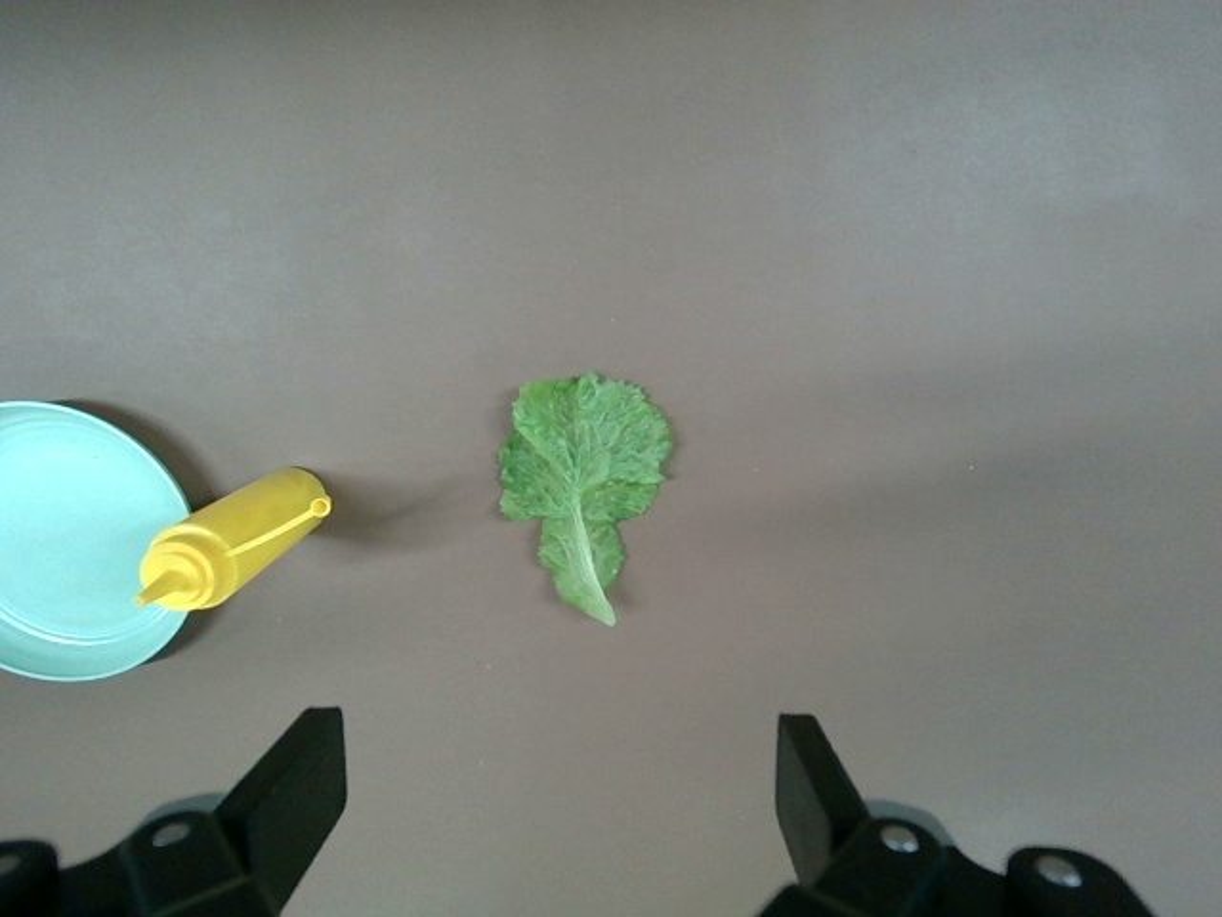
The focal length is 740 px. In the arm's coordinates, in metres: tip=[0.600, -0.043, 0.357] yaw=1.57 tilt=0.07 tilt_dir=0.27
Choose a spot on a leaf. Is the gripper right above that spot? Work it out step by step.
Leaf: pixel (587, 447)
Spot straight below the gripper: (585, 458)
Offset right in the picture: about 0.002 m
Offset up in the picture: about 0.007 m
Picture right, in the arm's axes = (cos(yaw), sin(yaw)) = (cos(1.57), sin(1.57)) = (0.001, 1.000)
Picture up, in the arm's axes = (-sin(yaw), cos(yaw)) = (-1.000, 0.001)
Move = offset right * picture right + offset up * picture up = 0.002 * (0.001, 1.000) + 0.007 * (-1.000, 0.001) = (-0.007, 0.002) m
Goal = tip + move = (0.600, -0.043) + (-0.007, 0.002) = (0.593, -0.041) m
Distance to move = sqrt((-0.007)^2 + 0.002^2) = 0.007 m
Lined up (within 0.02 m)? 0.007 < 0.02, so yes
